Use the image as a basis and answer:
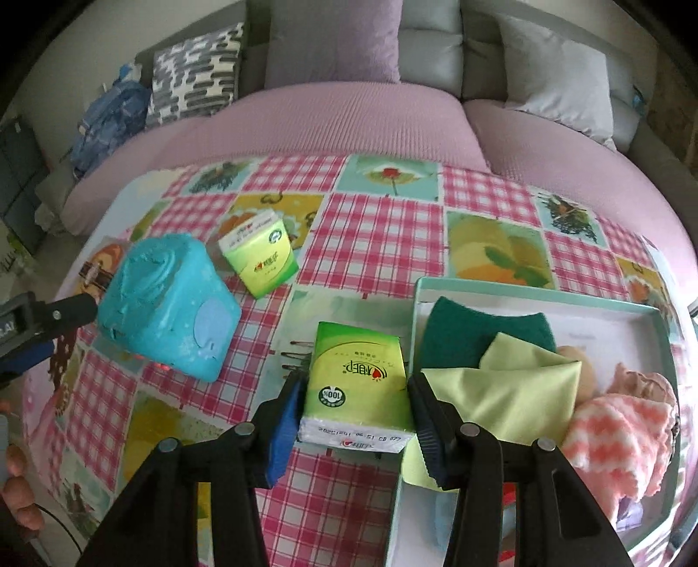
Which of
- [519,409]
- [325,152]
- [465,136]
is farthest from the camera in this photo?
[465,136]

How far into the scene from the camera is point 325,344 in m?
0.119

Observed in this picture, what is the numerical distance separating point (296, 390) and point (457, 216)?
9.36 inches

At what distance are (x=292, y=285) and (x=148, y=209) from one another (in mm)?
323

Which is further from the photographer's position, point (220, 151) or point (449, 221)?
point (220, 151)

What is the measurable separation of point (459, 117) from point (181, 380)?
2.226ft

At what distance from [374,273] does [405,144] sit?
26.4 cm

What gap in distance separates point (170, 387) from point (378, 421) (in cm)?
18.6

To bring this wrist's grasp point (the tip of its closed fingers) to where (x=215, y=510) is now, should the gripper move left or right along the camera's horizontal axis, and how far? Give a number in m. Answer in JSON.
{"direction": "left", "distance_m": 0.033}

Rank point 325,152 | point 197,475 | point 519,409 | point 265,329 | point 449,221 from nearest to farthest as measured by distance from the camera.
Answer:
point 197,475 < point 519,409 < point 265,329 < point 449,221 < point 325,152

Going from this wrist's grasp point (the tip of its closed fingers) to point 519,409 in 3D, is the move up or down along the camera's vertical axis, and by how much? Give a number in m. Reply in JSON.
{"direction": "down", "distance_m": 0.020}

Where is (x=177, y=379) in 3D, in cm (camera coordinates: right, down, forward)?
(-14.8, 6.0, 18.5)

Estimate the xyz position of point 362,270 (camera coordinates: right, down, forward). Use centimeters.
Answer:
(0.8, -3.2, 22.5)

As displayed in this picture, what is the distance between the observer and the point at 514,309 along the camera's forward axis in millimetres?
180

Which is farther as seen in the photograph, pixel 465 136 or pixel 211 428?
pixel 465 136

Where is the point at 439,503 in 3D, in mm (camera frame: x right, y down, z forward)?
(53, 120, 126)

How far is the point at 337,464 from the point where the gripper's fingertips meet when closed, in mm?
69

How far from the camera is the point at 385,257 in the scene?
23.0 cm

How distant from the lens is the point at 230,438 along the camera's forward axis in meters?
0.070

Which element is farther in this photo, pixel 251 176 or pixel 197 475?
pixel 251 176

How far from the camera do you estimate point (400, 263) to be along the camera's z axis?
22.6 cm

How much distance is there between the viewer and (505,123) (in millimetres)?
439

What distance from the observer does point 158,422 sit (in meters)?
0.165

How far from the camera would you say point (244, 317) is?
212 millimetres

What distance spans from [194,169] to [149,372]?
1.153ft

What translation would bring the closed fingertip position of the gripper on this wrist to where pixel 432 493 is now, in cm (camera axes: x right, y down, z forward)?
(4.9, 8.1, 0.6)

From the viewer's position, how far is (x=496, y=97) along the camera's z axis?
0.549 meters
